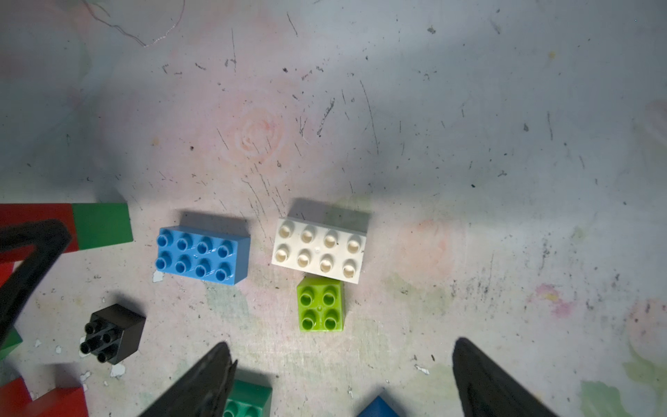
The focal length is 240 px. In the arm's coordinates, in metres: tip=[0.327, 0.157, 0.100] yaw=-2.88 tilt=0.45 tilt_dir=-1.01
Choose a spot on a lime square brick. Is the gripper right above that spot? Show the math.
Lime square brick: pixel (321, 307)
Going straight down, the gripper lands at: (354, 281)
Error right in the picture ≈ -0.022 m
Error up in the picture ≈ -0.014 m
Picture right, in the arm's axes = (cos(yaw), sin(yaw)) = (cos(-2.88), sin(-2.88)) = (-0.966, -0.259)
Picture up, in the arm's axes = (-sin(yaw), cos(yaw)) = (0.259, -0.966)
Move = error right × picture right + error up × picture up = -0.022 × (-0.966, -0.259) + (-0.014) × (0.259, -0.966) = (0.018, 0.019) m
New position = tip + move = (0.327, 0.157) + (0.018, 0.019) = (0.345, 0.176) m
Length of the move = √(0.018² + 0.019²) = 0.026 m
Lined up (within 0.02 m)? 0.026 ≥ 0.02, so no
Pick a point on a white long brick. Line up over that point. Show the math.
White long brick: pixel (319, 248)
Going straight down, the gripper lands at: (354, 281)
Error right in the picture ≈ -0.024 m
Error up in the picture ≈ 0.026 m
Picture right, in the arm's axes = (cos(yaw), sin(yaw)) = (cos(-2.88), sin(-2.88)) = (-0.966, -0.259)
Picture up, in the arm's axes = (-sin(yaw), cos(yaw)) = (0.259, -0.966)
Move = error right × picture right + error up × picture up = -0.024 × (-0.966, -0.259) + 0.026 × (0.259, -0.966) = (0.030, -0.019) m
New position = tip + move = (0.327, 0.157) + (0.030, -0.019) = (0.357, 0.138) m
Length of the move = √(0.030² + (-0.019)²) = 0.036 m
Already lined up (within 0.02 m)? 0.036 ≥ 0.02, so no
